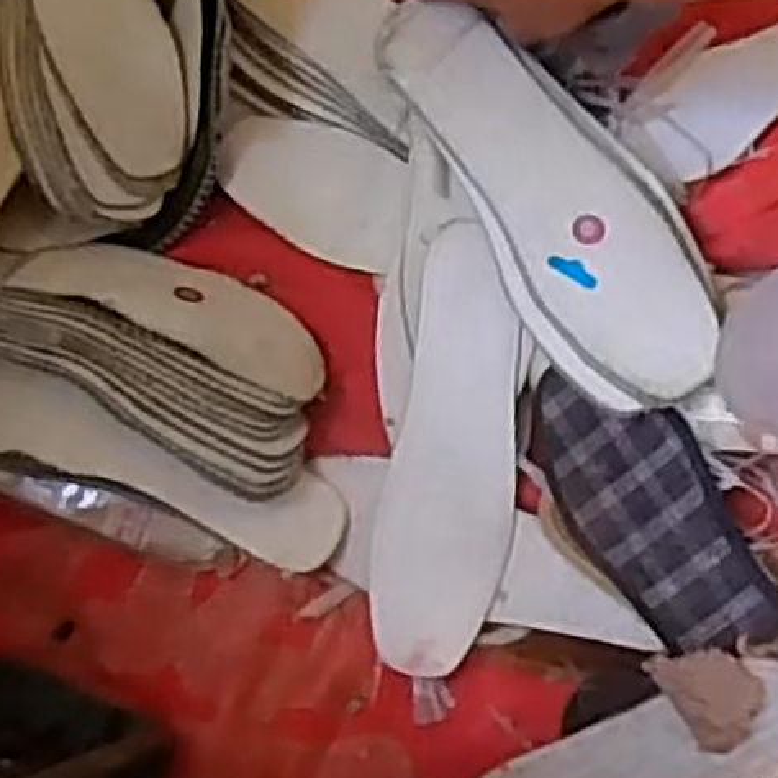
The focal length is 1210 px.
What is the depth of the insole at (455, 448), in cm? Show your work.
Opposite edges: (478, 224), (392, 669)
Physical size ≈ 22.6 cm
Size in the image = √((478 - 392)² + (669 - 224)²) = 453 px
Depth = focal length × physical size / size in the image = 1210 × 22.6 / 453 = 60.4 cm
